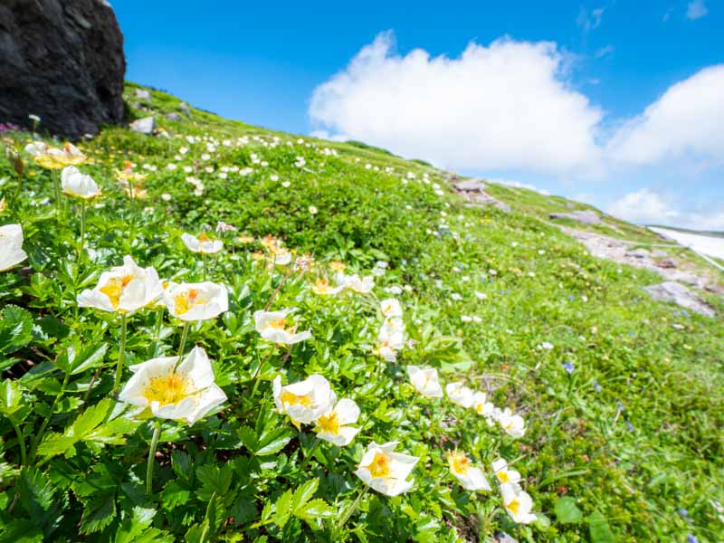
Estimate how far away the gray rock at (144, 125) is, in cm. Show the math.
Edge pixels: (129, 125), (155, 125)
Real span ≈ 35.1 cm
Apparent span = 155 − 129 = 26 px
Focal length ≈ 460 px
Distance = focal length × real span / apparent span = 460 × 35.1 / 26 = 621.0 cm
